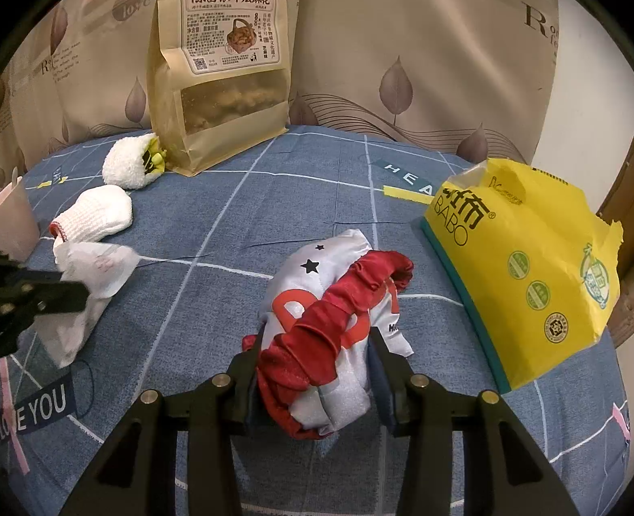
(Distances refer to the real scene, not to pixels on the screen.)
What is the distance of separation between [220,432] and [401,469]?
9.0 cm

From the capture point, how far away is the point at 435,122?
12.41 inches

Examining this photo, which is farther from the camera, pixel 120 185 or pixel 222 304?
pixel 120 185

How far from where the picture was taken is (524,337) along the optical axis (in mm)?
94

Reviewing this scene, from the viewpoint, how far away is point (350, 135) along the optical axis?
328mm

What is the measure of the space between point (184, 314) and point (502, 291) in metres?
0.18

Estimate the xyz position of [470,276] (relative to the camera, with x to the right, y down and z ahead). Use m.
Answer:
(0.101, 0.011, 0.141)

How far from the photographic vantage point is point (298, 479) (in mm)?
76

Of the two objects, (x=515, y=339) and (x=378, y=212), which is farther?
(x=378, y=212)

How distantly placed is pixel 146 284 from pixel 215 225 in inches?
2.70

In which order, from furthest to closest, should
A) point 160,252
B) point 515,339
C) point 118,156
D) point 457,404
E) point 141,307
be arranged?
point 118,156 → point 160,252 → point 141,307 → point 515,339 → point 457,404

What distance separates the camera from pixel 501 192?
0.449ft

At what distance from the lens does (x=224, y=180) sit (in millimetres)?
220

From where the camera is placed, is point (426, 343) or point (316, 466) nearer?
point (316, 466)

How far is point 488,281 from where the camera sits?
0.12m

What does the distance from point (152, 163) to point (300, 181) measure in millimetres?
163

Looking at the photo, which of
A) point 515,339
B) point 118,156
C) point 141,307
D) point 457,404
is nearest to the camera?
point 457,404

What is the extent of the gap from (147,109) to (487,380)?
22.54 inches

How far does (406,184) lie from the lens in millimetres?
250

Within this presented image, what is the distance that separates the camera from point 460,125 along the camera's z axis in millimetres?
303

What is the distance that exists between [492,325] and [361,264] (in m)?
0.09

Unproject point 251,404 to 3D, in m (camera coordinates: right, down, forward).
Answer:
(-0.021, 0.046, 0.067)

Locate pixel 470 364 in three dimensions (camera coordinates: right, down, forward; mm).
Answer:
(95, 64, 121)
